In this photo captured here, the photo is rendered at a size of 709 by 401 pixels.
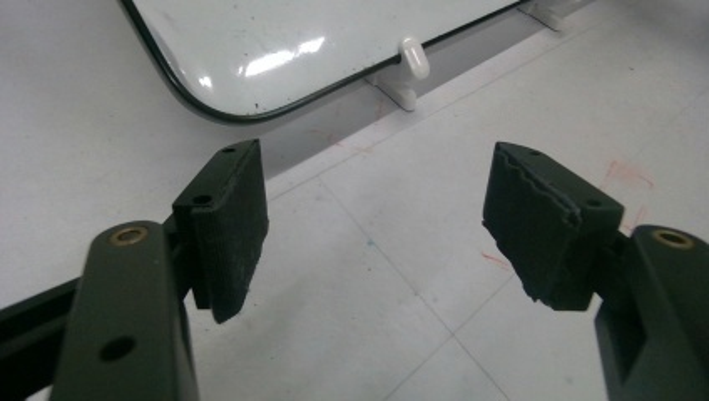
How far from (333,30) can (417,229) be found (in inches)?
3.89

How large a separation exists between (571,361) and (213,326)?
139mm

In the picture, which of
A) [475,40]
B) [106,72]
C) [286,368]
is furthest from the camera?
[475,40]

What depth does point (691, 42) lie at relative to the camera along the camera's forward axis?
0.31 meters

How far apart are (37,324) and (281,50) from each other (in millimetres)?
125

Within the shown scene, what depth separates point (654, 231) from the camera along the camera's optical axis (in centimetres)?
7.3

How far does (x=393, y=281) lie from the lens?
0.15m

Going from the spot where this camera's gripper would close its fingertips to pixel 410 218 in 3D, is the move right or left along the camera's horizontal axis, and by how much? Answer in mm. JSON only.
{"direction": "right", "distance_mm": 21}

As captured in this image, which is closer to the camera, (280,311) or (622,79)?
(280,311)

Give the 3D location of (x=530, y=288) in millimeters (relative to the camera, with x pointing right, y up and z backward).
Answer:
(44, -22, -90)

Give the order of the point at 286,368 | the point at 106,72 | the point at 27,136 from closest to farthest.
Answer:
the point at 286,368 < the point at 27,136 < the point at 106,72

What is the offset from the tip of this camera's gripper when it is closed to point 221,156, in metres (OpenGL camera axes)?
(-0.040, 0.007, 0.010)

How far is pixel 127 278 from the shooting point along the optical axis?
63 mm

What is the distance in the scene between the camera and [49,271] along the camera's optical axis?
133mm

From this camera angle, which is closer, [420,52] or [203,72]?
[203,72]

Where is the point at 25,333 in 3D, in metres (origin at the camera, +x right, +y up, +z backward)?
(-0.058, -0.023, -0.064)

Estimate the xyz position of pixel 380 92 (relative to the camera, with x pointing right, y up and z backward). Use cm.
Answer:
(1.5, 6.4, -21.5)

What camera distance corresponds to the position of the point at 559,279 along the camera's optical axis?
81 mm

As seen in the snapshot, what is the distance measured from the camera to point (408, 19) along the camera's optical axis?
188 mm

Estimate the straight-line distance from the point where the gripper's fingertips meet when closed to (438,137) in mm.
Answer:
107

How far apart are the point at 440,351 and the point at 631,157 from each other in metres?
0.18

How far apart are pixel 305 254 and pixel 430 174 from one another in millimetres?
77

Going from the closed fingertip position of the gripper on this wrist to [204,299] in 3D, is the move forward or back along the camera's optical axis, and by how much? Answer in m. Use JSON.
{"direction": "back", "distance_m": 0.025}

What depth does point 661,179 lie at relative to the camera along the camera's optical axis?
0.689ft

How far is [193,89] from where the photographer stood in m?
0.14

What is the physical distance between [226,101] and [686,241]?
0.471 feet

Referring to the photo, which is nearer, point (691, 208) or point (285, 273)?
point (285, 273)
